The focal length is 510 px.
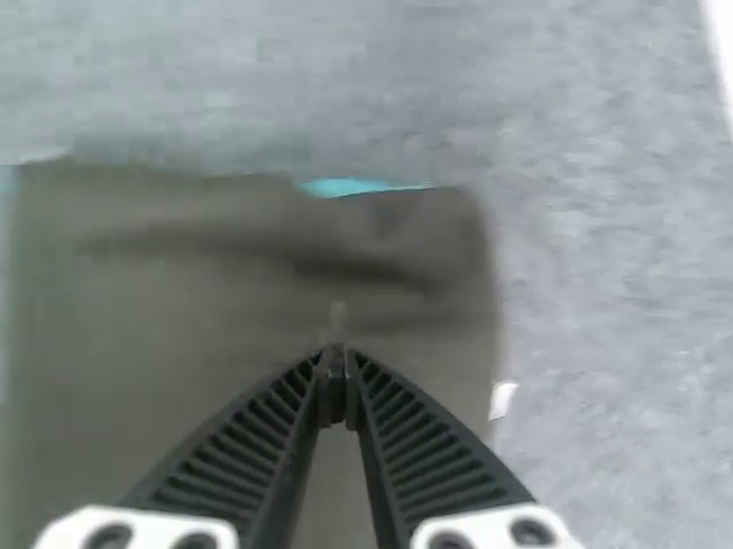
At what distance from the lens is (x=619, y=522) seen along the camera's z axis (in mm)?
250

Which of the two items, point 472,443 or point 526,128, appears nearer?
point 472,443

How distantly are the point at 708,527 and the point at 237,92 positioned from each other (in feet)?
1.02

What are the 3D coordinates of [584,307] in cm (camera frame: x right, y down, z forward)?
(9.8, 1.5, 24.5)

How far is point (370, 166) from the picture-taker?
0.21m

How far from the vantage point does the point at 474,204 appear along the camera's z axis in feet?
0.72

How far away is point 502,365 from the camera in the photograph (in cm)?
23.2

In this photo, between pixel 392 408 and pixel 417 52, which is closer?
pixel 392 408

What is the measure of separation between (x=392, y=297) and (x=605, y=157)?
0.439 ft

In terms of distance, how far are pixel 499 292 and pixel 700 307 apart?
0.12 m

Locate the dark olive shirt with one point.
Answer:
(207, 296)

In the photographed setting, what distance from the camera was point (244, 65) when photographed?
20.0 cm

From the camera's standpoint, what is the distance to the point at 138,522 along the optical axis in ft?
0.24

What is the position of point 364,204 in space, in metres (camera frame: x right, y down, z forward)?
(-0.005, -0.027, 0.194)

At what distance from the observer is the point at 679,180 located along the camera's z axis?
10.34 inches

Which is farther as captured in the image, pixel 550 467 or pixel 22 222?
pixel 550 467

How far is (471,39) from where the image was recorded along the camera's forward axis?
22.9 centimetres

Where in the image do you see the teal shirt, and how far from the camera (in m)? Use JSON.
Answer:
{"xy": [362, 187], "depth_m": 0.211}

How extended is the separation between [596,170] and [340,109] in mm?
126
